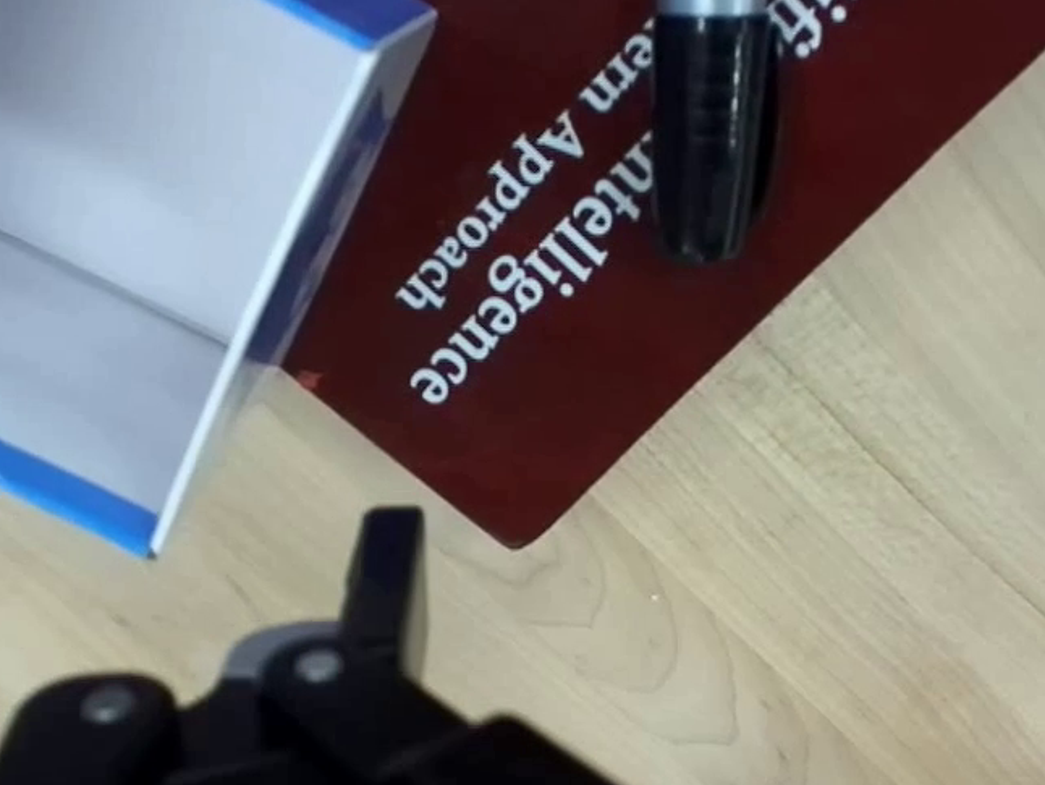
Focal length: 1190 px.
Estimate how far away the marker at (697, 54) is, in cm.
22.8
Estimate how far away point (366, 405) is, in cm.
28.0
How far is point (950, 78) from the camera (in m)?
0.25
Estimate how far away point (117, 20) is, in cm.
24.6
